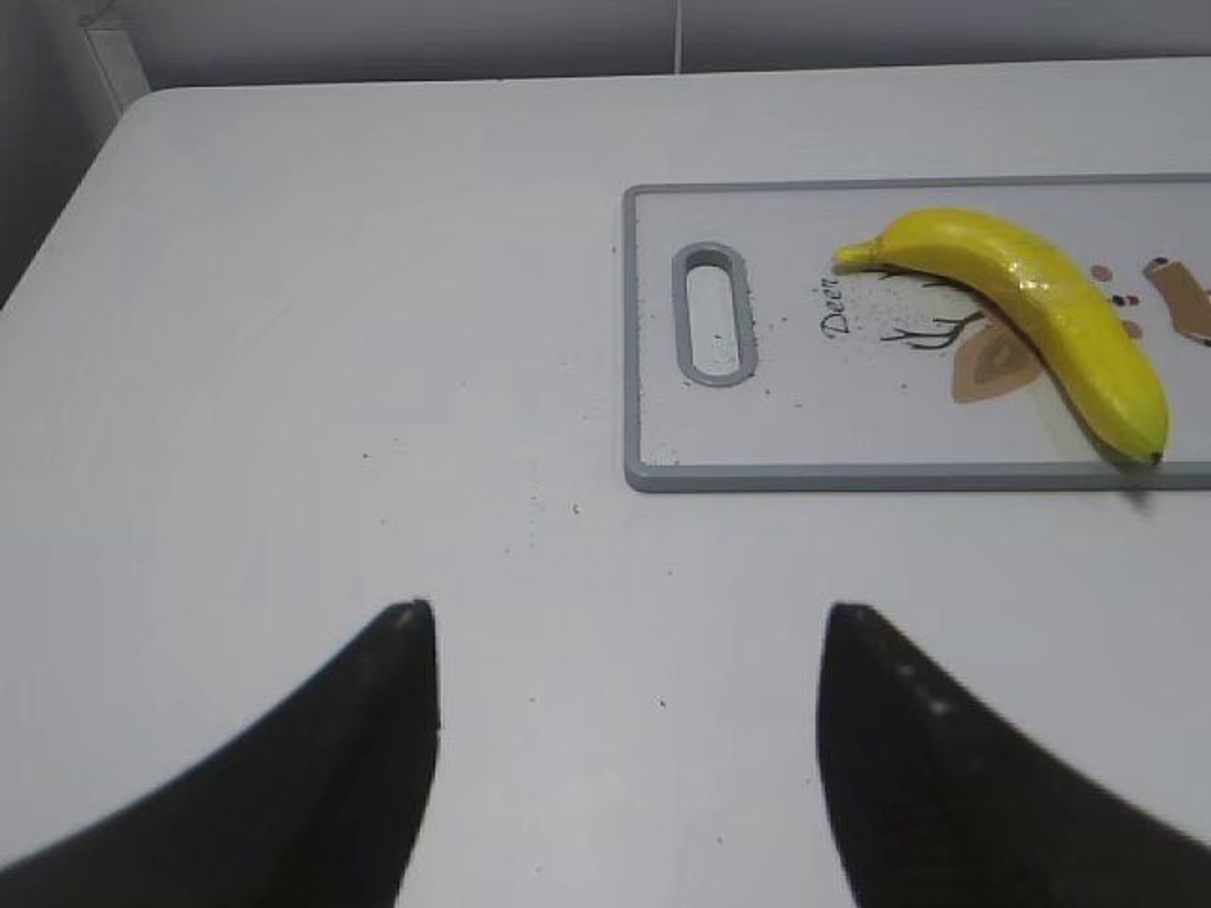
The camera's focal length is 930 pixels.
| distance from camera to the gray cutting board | 450 mm |
